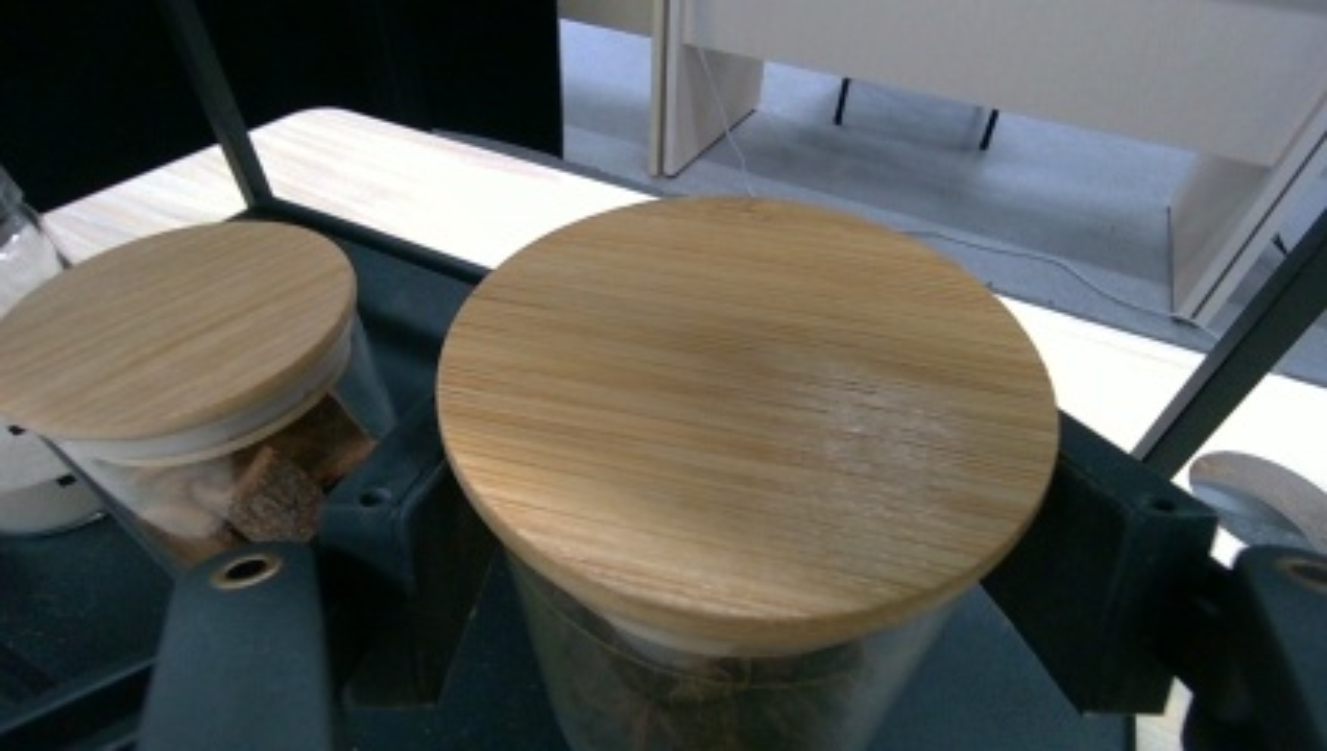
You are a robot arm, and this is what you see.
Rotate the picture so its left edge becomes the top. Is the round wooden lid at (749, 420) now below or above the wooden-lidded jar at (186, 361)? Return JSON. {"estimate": "below"}
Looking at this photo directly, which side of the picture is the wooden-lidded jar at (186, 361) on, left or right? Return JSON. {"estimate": "left"}
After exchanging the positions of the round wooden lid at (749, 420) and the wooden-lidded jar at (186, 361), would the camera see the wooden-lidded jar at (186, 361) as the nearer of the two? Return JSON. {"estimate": "yes"}
